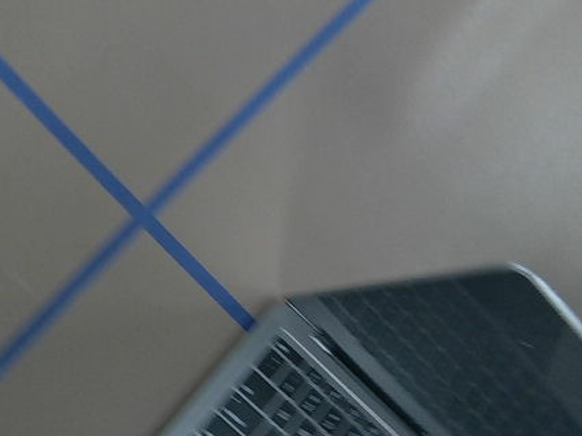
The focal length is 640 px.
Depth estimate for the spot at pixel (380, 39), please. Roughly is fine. The distance from the camera to the spot at pixel (380, 39) is 44 centimetres.
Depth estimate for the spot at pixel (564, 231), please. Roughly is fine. The distance from the camera to the spot at pixel (564, 231) is 49 centimetres.
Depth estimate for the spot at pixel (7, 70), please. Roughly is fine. The distance from the camera to the spot at pixel (7, 70) is 37 centimetres.
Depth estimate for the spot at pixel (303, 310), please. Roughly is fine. The distance from the camera to the spot at pixel (303, 310) is 40 centimetres.
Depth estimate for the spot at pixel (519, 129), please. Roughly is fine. The distance from the camera to the spot at pixel (519, 129) is 48 centimetres.
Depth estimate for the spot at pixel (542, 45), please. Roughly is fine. The distance from the camera to the spot at pixel (542, 45) is 48 centimetres.
